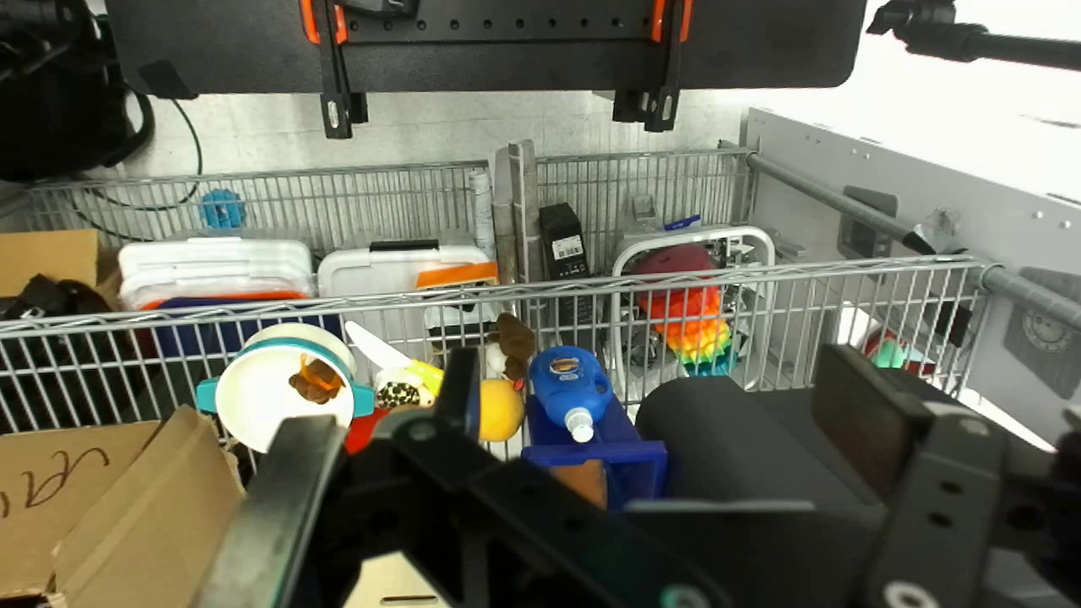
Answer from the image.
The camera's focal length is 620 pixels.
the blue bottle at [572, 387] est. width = 0.07 m
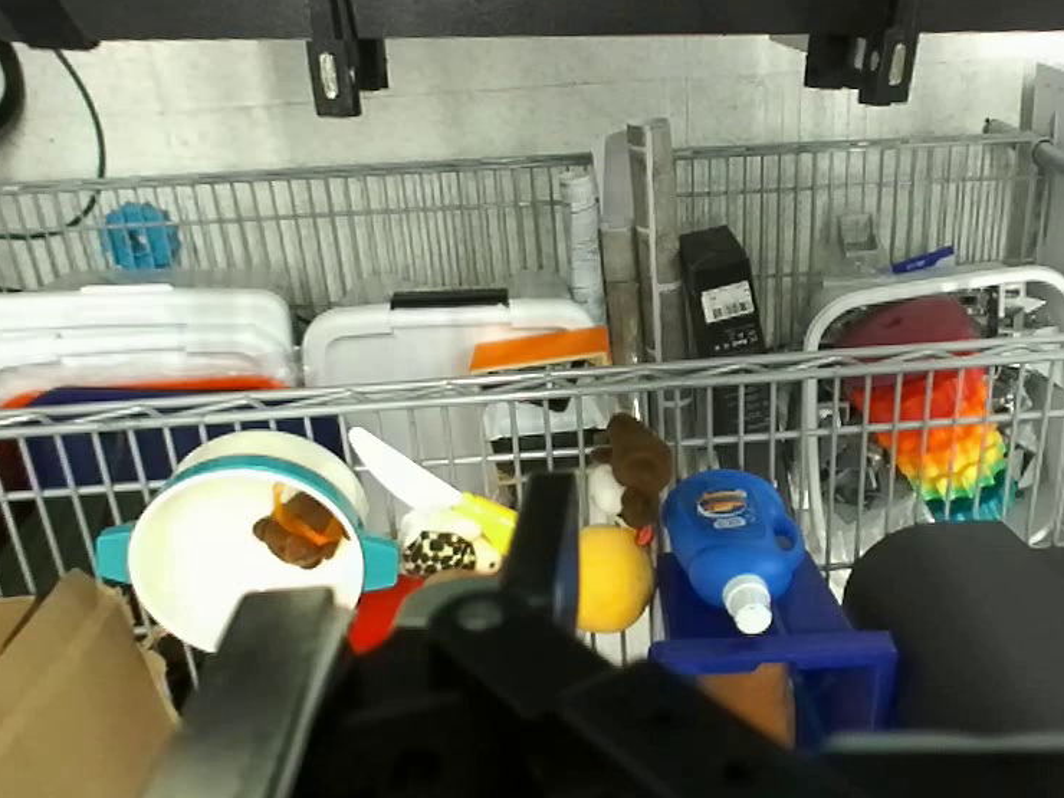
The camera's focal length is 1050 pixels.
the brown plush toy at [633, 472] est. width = 0.05 m
